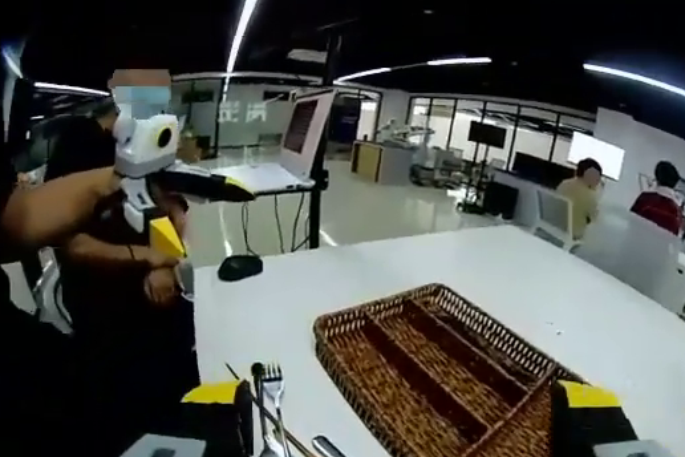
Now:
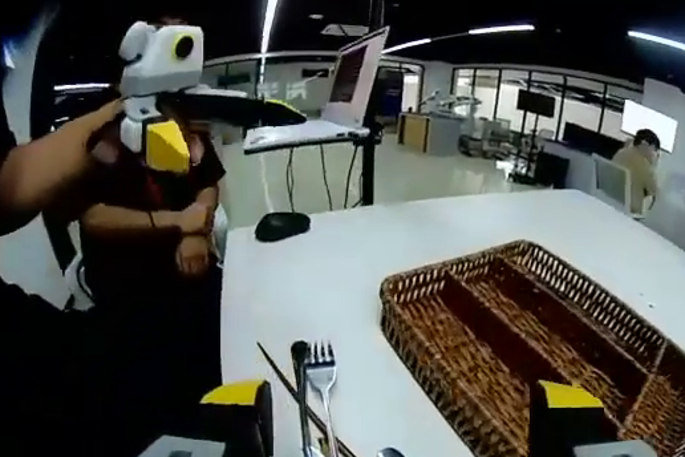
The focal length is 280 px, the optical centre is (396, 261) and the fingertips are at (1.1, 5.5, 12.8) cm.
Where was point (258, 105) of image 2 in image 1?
[220, 184]
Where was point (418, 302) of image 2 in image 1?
[344, 334]
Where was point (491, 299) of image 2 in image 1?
[403, 332]
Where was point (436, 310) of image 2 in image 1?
[358, 340]
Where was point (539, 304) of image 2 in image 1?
[441, 336]
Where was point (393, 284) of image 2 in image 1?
[323, 322]
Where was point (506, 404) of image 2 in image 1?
[405, 409]
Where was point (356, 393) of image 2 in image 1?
[297, 399]
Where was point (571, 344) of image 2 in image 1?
[466, 367]
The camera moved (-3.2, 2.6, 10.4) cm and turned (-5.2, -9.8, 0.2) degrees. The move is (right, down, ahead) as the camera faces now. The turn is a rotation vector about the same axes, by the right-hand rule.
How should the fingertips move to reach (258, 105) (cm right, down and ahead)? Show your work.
Match in image 1: (220, 184)
Lens distortion: too large to triangulate
Depth by eye ~ 21.0 cm
Right of the camera ~ -13.1 cm
Down from the camera ~ -14.7 cm
Offset = (right, down, depth) - fingertips = (-13.1, -14.7, 21.0) - (1.1, 5.5, 12.8) = (-14.2, -20.2, 8.2) cm
Between the fingers? no
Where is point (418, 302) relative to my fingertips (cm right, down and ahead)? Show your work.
Match in image 1: (344, 334)
Lens distortion: too large to triangulate
Depth by eye ~ 32.1 cm
Right of the camera = (x - centre x) * depth / focal length = (418 - 396) * 32.1 / 280 = 2.5 cm
Down from the camera = (y - centre y) * depth / focal length = (302 - 261) * 32.1 / 280 = 4.7 cm
Offset = (right, down, depth) - fingertips = (2.5, 4.7, 32.1) - (1.1, 5.5, 12.8) = (1.4, -0.8, 19.3) cm
Between the fingers? no
